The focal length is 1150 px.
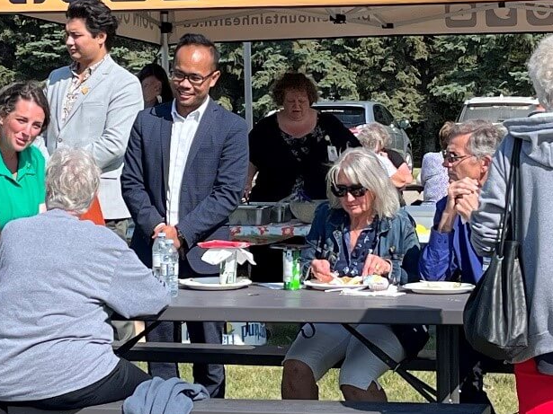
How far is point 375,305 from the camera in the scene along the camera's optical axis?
13.0ft

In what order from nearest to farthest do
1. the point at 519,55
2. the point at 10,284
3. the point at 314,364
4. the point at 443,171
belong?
the point at 10,284
the point at 314,364
the point at 443,171
the point at 519,55

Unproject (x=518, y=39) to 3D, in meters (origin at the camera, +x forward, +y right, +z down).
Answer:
(28.70, 6.15, -4.25)

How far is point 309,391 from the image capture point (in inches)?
180

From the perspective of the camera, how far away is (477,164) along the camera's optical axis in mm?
4488

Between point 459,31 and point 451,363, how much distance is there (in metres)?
5.98

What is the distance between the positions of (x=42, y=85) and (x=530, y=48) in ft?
82.8

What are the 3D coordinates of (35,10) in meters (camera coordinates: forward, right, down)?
(6.38, -1.33, -1.09)

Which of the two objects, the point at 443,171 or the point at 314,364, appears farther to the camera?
the point at 443,171

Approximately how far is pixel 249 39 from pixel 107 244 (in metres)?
6.83

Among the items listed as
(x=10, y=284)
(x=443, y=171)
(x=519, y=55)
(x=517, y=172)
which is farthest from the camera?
(x=519, y=55)

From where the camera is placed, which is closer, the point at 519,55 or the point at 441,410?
the point at 441,410

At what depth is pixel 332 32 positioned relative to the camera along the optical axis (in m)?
10.1

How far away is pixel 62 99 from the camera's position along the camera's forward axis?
5420 millimetres

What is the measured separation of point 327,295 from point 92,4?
1856 mm

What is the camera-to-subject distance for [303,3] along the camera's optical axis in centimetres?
612

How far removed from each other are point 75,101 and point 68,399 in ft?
6.25

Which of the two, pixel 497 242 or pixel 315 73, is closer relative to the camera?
pixel 497 242

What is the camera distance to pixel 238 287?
14.7 ft

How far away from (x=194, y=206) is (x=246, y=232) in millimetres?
1300

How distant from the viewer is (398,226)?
461cm

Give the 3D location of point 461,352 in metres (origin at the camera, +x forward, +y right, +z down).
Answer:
(4.41, 0.71, 0.56)

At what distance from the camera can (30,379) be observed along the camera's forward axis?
12.4 feet
